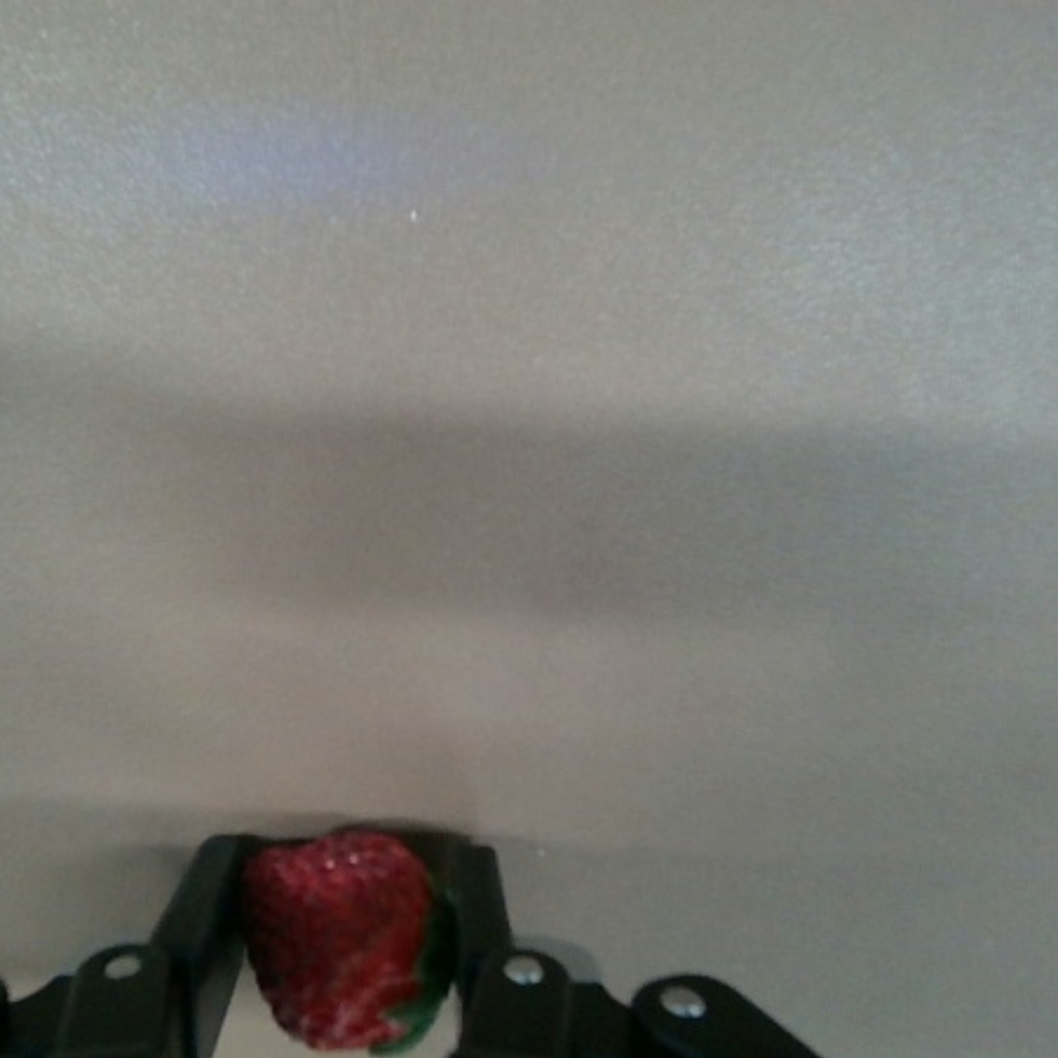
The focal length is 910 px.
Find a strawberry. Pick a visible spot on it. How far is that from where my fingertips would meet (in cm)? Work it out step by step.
Where the fingertips would meet: at (352, 897), depth: about 16.4 cm
Strawberry: at (341, 909), depth: about 13.4 cm
Forward = object depth - fingertip depth = 13.4 - 16.4 = -3.0 cm
Right of the fingertips: about 0.0 cm
Down from the fingertips: about -0.9 cm
Distance = sqrt(forward^2 + right^2 + down^2) = sqrt((-3.0)^2 + 0.0^2 + (-0.9)^2) = 3.1 cm
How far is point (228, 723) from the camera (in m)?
0.146
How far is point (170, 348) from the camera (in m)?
0.131
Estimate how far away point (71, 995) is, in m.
0.112
